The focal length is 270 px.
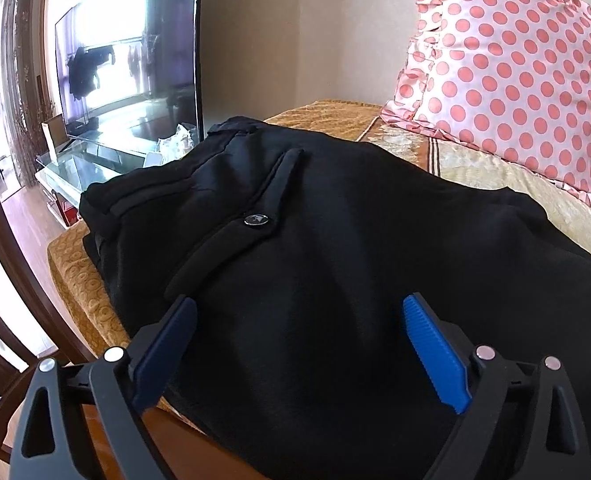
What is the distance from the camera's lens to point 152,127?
2.253 feet

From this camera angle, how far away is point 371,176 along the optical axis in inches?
6.51

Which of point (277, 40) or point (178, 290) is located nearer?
point (178, 290)

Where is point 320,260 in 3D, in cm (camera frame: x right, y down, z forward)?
(1.1, 1.0, 12.6)

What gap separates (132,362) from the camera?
0.066m

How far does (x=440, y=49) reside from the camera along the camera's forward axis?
13.22 inches

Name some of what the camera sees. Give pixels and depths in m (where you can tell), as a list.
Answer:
- glass stand [89,166]
- buttoned back pocket [256,219]: 0.147 m

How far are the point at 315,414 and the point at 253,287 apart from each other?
0.192ft

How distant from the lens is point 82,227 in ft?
0.548

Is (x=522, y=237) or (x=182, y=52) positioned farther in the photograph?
(x=182, y=52)

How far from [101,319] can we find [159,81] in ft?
2.299

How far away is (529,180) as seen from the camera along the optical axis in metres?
0.289

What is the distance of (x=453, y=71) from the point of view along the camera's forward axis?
1.064 ft

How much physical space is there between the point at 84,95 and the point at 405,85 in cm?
126.7

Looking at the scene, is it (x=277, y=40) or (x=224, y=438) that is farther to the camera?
(x=277, y=40)

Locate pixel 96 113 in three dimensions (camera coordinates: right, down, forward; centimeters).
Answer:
(-84.5, -51.7, 82.4)

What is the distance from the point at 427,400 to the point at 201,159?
0.703 feet

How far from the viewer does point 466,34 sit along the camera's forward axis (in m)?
0.287
